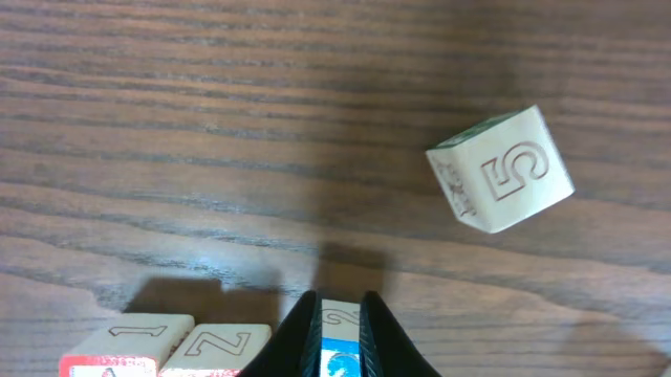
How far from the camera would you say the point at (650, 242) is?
Looks like 137 mm.
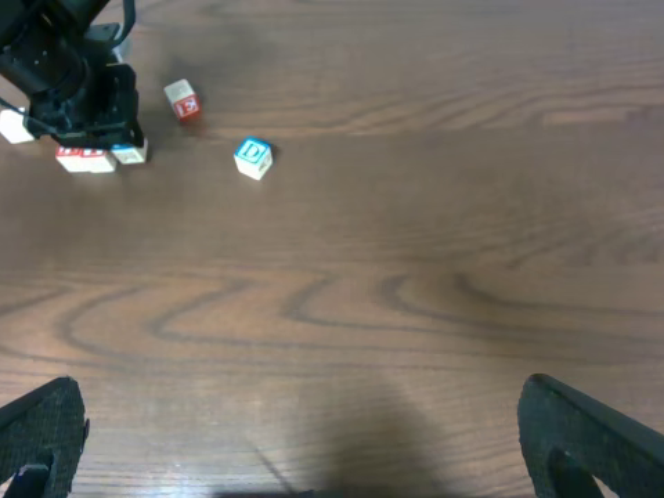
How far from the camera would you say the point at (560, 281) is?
Looks like 456 mm.
